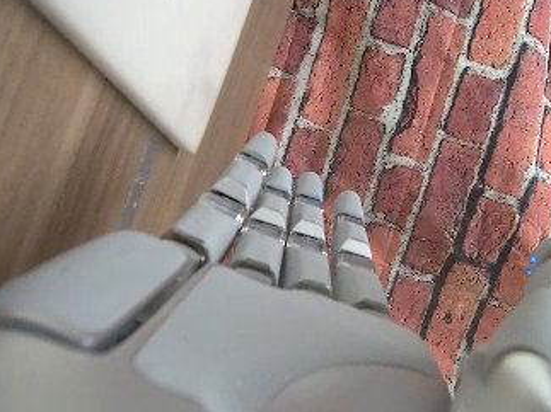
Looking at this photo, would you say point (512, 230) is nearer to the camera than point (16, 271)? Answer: No
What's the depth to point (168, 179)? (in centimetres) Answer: 31.3 centimetres
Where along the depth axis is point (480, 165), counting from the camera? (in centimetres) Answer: 48.6 centimetres
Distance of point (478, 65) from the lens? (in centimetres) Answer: 48.0 centimetres
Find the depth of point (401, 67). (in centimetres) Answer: 50.6 centimetres
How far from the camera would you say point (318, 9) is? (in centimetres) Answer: 54.8 centimetres
